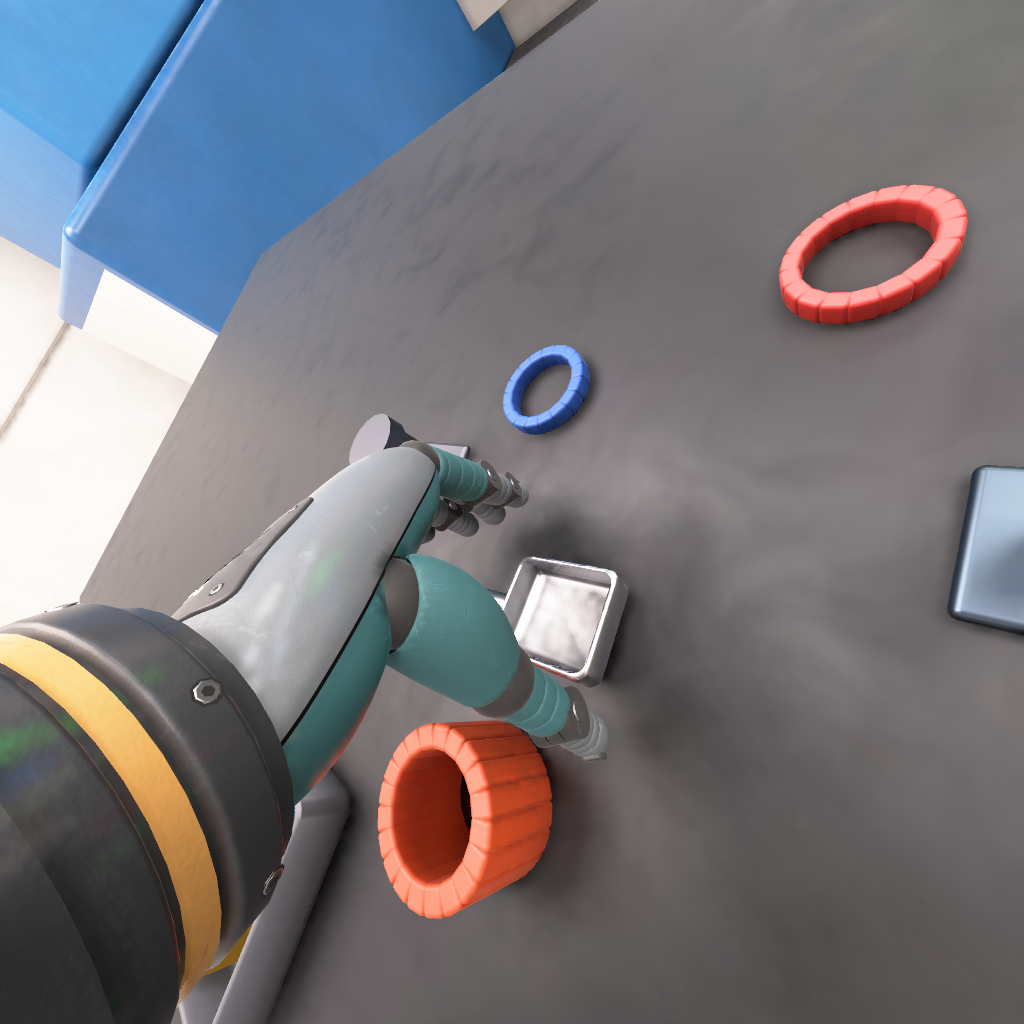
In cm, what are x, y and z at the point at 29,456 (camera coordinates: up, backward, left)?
(43.4, -324.0, 377.1)

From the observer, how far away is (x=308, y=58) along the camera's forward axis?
1.982m

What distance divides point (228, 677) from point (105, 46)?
274.6 cm

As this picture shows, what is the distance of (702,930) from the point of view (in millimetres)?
140

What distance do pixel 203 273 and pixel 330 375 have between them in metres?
1.944

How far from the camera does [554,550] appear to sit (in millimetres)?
228

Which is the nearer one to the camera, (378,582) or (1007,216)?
(378,582)

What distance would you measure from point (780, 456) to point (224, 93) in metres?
2.747

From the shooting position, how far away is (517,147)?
427 millimetres

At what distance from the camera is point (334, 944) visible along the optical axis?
0.225m

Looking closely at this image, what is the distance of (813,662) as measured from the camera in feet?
0.482

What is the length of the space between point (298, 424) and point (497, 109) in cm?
44.8

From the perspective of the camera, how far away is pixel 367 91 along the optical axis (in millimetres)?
2197

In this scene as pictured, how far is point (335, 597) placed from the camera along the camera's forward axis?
81mm

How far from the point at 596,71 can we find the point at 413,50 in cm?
300.5

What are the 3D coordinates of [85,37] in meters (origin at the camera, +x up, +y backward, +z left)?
(1.734, -1.515, 1.559)

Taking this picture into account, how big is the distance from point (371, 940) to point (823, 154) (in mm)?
467

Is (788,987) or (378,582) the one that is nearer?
(378,582)

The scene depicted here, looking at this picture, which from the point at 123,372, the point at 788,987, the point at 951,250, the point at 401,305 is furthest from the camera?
the point at 123,372

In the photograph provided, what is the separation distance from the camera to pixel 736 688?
0.158 metres

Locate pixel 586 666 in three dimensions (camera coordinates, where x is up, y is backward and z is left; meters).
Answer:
(-0.063, -0.169, -0.030)

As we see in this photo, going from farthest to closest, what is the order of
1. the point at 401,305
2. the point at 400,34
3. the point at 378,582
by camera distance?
the point at 400,34 > the point at 401,305 > the point at 378,582

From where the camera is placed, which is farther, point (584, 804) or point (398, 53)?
point (398, 53)
